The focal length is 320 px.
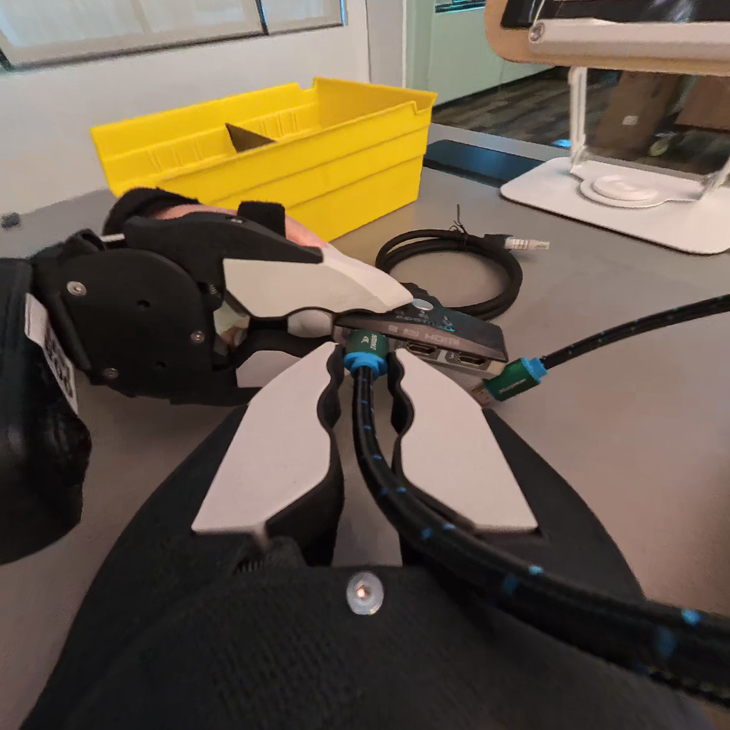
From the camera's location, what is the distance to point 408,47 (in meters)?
2.796

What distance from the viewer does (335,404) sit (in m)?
0.105

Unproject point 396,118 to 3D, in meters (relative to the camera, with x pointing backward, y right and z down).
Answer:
(-0.306, 0.030, -0.233)

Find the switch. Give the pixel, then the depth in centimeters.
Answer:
[426, 330], 15.5 centimeters

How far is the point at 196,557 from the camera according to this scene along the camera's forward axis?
0.193 ft

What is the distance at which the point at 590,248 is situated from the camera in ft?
1.000

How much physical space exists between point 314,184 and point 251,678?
325mm

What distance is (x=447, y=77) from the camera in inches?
137.23

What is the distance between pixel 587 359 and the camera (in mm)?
218

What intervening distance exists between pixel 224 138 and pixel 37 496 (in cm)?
45.2

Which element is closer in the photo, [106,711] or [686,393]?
[106,711]

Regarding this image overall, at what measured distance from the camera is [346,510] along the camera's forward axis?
0.549 ft

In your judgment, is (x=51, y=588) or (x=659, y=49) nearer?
(x=51, y=588)

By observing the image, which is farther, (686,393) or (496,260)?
(496,260)

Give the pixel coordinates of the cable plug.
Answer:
[365, 347]

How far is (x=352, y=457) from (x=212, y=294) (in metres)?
0.112

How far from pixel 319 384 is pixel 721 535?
19.7cm

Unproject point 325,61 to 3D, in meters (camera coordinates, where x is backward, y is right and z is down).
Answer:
(-2.636, -0.317, -2.447)

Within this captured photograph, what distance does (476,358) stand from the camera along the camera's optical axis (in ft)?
0.530
